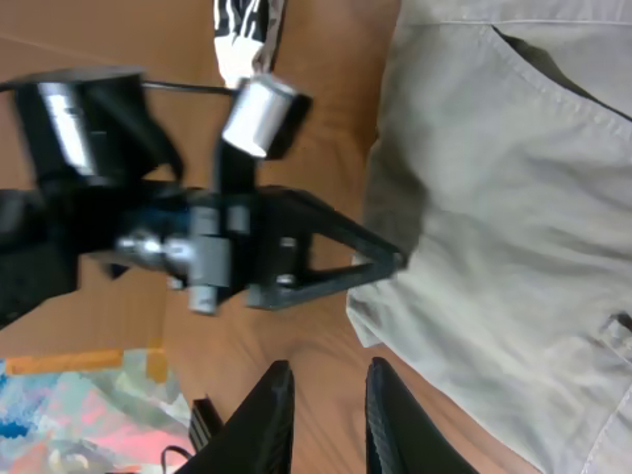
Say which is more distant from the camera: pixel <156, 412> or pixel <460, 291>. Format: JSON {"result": "pixel <156, 412>"}
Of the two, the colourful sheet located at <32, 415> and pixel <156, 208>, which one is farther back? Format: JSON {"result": "colourful sheet located at <32, 415>"}
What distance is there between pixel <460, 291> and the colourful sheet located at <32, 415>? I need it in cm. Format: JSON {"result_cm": 103.5}
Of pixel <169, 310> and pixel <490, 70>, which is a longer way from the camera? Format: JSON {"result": "pixel <169, 310>"}
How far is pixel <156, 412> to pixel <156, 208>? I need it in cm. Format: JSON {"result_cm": 95.1}
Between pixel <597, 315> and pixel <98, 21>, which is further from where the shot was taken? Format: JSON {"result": "pixel <98, 21>"}
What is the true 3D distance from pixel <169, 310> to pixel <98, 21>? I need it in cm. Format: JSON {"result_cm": 59.7}
